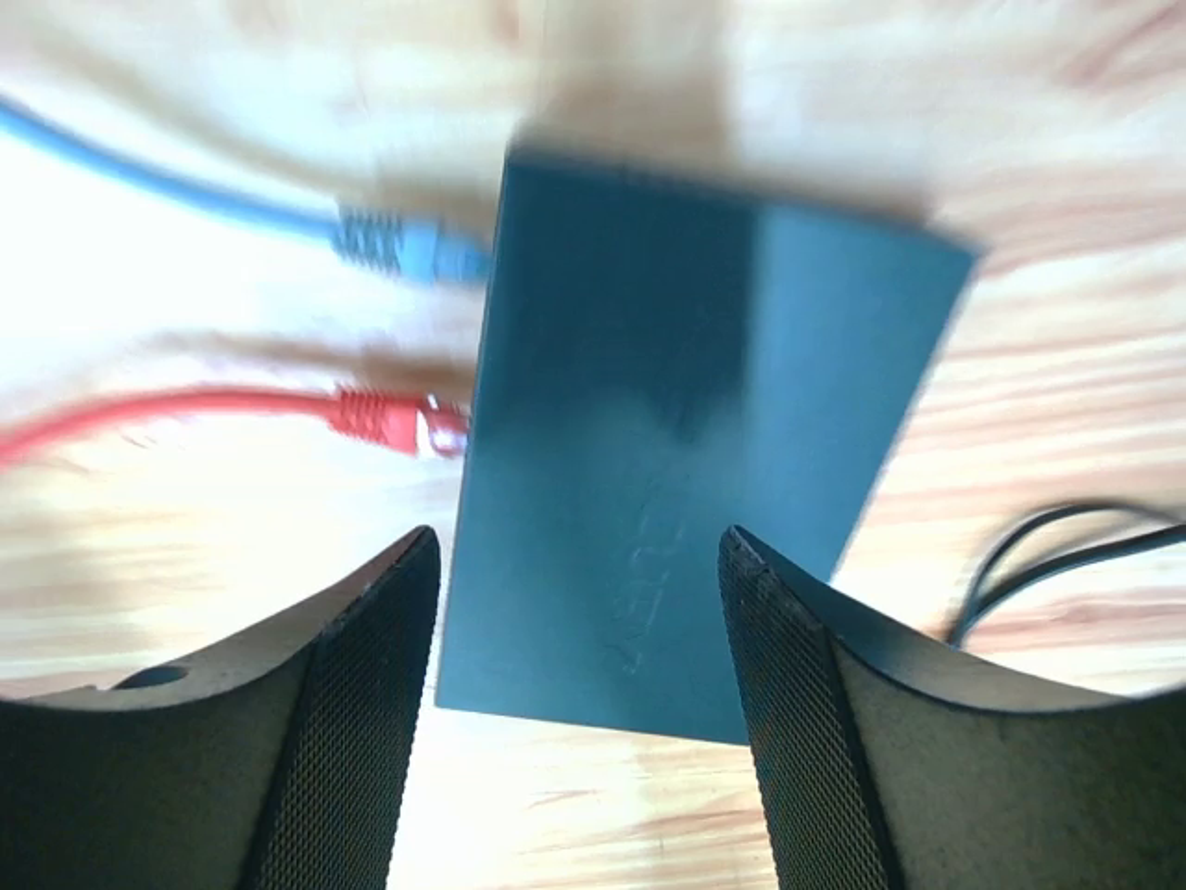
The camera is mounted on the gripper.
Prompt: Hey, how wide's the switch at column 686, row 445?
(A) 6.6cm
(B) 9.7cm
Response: B

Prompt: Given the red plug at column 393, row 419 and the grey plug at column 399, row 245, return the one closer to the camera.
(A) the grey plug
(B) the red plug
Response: A

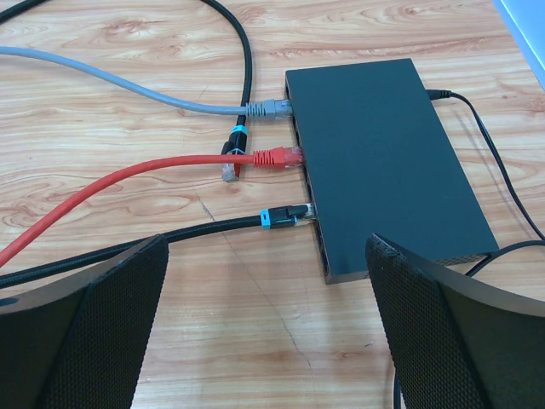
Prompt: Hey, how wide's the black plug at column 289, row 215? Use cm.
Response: 1.3cm

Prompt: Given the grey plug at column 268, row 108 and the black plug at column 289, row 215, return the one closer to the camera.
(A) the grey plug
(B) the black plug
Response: B

